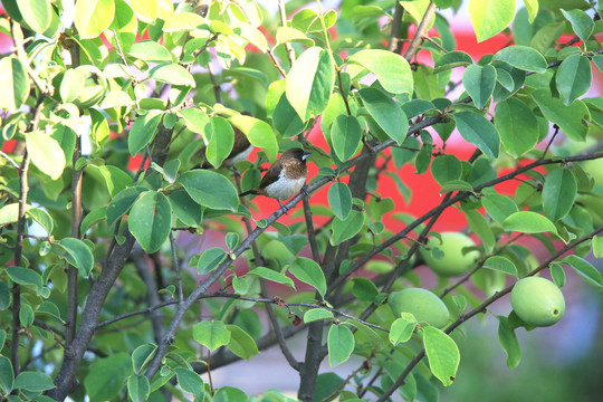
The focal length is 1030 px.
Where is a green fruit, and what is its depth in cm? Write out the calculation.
Location: (420, 306)
Opposite edges: (390, 295), (449, 317)
Size in pixels = √((449 - 390)² + (317 - 295)²) = 63 px
True size ≈ 8.2 cm
Distance = focal length × true size / size in pixels = 1030 × 8.2 / 63 = 134.1 cm
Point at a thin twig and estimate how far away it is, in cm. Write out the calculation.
Location: (74, 223)
Opposite edges: (67, 346), (76, 45)
Size in pixels = √((76 - 67)² + (346 - 45)²) = 301 px
True size ≈ 37.6 cm
Distance = focal length × true size / size in pixels = 1030 × 37.6 / 301 = 128.7 cm
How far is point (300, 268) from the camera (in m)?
1.269
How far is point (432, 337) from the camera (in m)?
1.152
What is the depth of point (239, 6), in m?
1.217
